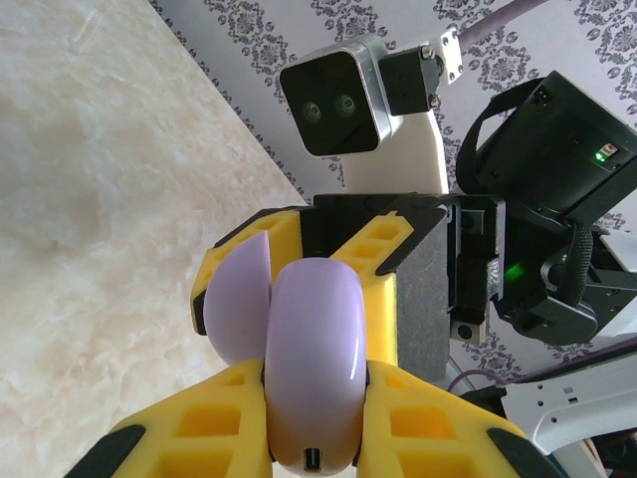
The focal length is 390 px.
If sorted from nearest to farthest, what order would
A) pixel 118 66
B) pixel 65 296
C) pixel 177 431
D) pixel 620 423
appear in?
pixel 177 431, pixel 65 296, pixel 620 423, pixel 118 66

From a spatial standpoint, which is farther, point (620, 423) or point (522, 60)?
point (522, 60)

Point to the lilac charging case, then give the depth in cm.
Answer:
(313,367), 6.9 cm

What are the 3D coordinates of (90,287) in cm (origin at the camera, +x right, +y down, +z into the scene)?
(-16.5, 3.3, 28.9)

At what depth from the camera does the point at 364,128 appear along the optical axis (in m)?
0.161

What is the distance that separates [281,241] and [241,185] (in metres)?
0.371

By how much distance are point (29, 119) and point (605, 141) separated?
39.5 centimetres

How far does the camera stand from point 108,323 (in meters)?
0.286

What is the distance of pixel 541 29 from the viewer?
0.524 m

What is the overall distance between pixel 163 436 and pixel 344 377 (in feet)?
0.101

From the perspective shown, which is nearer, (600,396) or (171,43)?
(600,396)

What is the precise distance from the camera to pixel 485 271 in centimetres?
14.8

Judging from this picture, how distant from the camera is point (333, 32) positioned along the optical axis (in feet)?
1.946

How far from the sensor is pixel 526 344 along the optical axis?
73.4 centimetres

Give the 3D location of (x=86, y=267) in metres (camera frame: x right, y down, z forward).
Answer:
(-0.171, 0.019, 0.294)

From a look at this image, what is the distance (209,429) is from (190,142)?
1.475ft

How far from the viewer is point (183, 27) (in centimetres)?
64.7

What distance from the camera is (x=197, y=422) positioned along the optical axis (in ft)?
0.228
